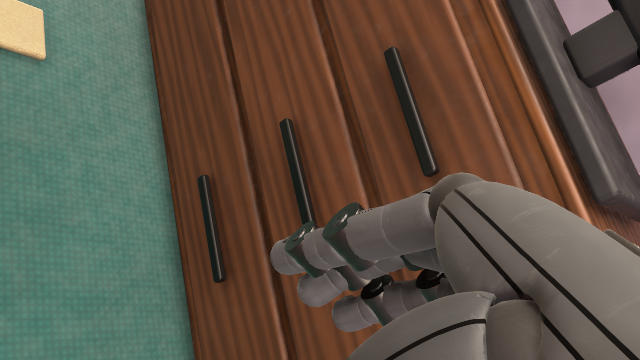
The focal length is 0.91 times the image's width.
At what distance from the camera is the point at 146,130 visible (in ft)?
4.732

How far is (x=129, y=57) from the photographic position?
1.506 m

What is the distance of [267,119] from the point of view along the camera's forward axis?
1.198 metres

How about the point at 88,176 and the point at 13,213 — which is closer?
the point at 13,213

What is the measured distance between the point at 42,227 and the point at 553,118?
937mm

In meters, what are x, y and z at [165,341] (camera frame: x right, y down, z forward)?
(-0.323, 0.338, 1.227)

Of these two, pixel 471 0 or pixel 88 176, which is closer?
pixel 471 0

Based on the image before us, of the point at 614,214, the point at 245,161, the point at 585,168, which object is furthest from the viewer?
the point at 245,161

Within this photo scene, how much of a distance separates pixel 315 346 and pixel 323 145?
1.181ft

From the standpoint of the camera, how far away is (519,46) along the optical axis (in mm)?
914

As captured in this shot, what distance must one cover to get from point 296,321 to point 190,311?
1.089 feet

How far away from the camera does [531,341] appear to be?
0.246 ft

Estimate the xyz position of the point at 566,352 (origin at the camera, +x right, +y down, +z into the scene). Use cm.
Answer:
(2.9, 2.0, 6.9)

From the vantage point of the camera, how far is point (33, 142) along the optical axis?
119.5 centimetres

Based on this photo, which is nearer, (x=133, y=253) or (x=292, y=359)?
(x=292, y=359)

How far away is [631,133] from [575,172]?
0.765 m

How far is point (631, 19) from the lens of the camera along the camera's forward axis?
87.3 centimetres

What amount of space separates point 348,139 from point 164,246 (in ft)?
1.763

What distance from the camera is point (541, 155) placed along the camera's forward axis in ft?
2.755

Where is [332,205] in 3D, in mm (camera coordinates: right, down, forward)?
(22, 46, 1050)

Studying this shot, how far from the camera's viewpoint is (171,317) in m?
1.264

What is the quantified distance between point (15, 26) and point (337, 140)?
0.758m

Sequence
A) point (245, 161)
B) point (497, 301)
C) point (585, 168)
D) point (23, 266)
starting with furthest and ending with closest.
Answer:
1. point (245, 161)
2. point (23, 266)
3. point (585, 168)
4. point (497, 301)
